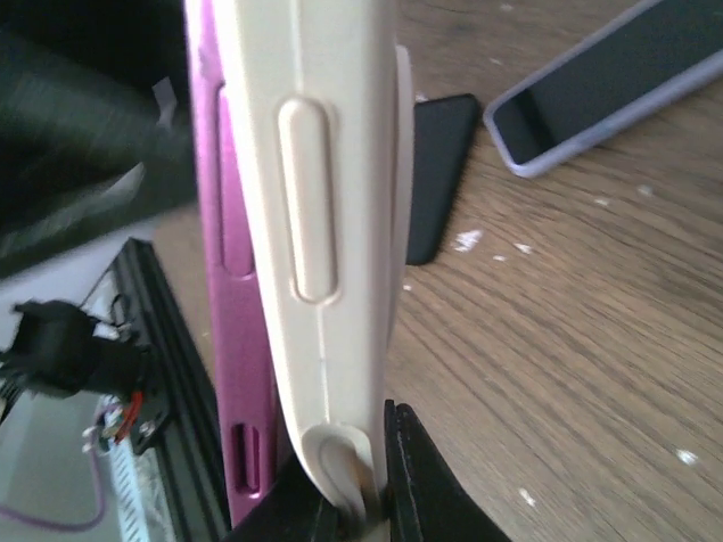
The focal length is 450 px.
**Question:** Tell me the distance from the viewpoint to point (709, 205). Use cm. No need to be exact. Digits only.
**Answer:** 24

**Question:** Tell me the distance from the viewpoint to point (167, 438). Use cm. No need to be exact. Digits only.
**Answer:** 45

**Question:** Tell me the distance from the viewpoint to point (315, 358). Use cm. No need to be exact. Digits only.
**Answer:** 5

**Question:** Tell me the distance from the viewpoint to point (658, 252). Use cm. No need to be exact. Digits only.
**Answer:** 24

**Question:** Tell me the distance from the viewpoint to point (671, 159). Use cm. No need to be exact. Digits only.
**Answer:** 26

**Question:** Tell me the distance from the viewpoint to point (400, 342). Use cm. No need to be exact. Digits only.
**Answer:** 32

